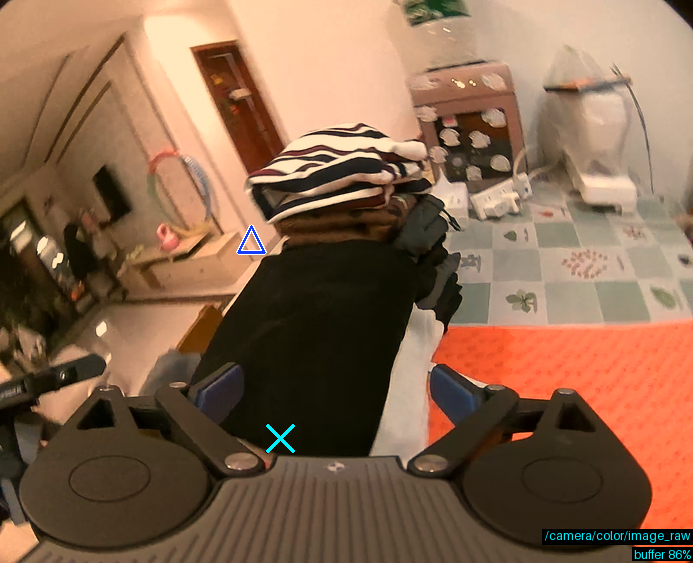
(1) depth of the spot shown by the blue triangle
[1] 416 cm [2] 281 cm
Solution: [2]
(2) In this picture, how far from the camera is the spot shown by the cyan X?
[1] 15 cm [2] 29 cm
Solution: [2]
